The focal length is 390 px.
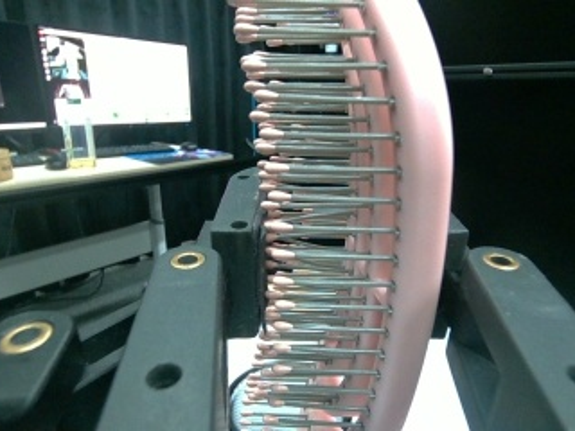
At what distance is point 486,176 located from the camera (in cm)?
111.1

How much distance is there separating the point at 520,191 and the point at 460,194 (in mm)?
160

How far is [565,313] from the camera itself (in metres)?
0.063

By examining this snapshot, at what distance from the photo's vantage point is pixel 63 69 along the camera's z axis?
143.3 centimetres

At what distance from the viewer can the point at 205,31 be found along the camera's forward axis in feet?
7.553

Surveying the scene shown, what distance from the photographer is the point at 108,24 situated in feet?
6.283

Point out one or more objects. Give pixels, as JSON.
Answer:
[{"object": "brush", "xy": [347, 223]}]

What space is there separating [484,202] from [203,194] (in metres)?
1.745

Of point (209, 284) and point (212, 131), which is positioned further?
point (212, 131)

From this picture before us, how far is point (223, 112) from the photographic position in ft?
8.178

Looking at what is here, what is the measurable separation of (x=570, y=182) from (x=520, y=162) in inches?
5.04

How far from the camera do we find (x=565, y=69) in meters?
0.946

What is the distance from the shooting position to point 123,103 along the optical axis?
1.602m

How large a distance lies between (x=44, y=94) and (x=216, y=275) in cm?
164.8

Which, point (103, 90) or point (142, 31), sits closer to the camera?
point (103, 90)

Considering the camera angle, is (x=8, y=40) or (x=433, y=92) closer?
(x=433, y=92)

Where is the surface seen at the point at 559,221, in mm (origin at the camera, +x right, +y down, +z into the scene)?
(721, 17, 1008)

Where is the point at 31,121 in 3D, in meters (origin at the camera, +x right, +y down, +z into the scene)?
(-0.913, -0.337, 1.394)
